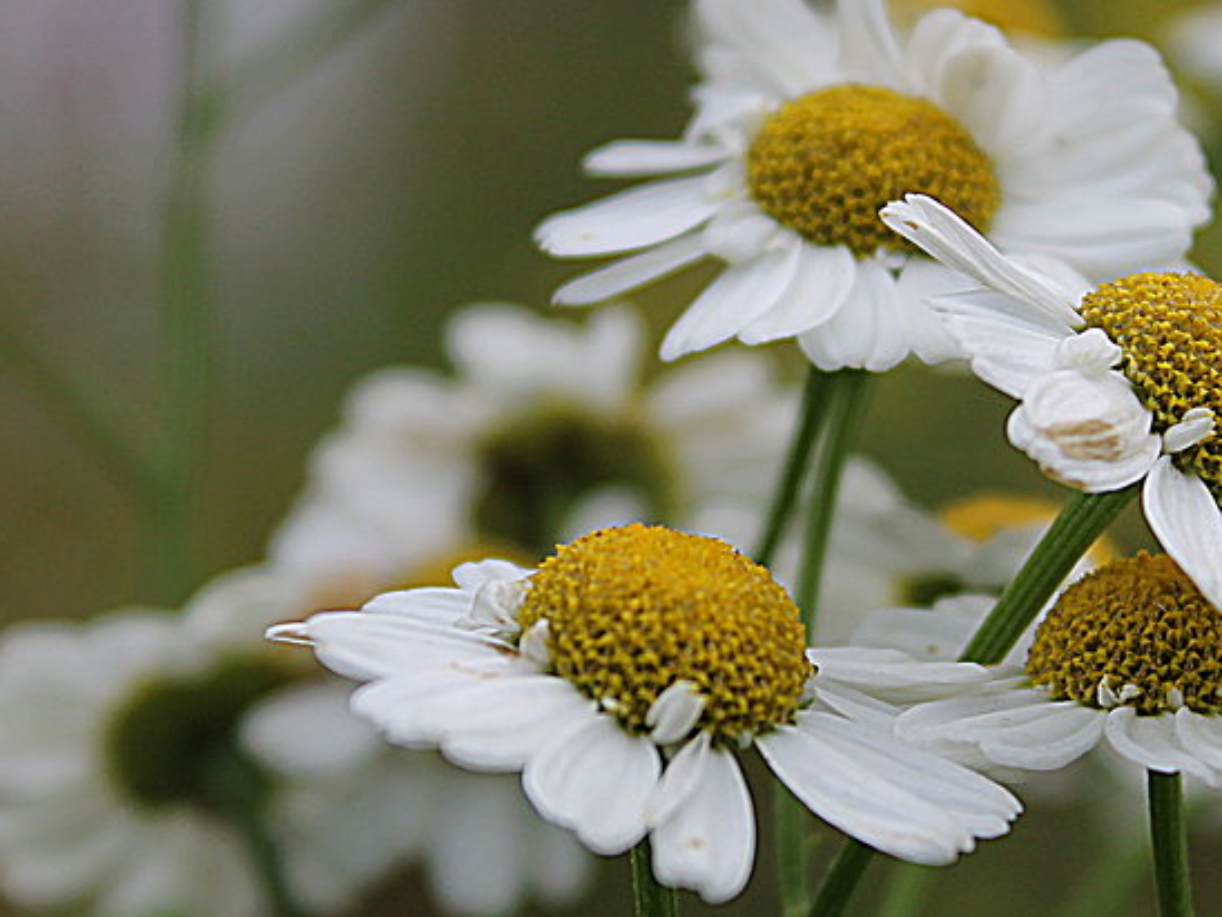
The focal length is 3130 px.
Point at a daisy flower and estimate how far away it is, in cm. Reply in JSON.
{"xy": [650, 703], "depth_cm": 8.5}
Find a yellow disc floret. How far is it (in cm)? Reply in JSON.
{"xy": [672, 628], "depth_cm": 8.5}
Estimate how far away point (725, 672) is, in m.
0.09
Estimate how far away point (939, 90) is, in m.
0.10
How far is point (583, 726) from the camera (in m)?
0.08
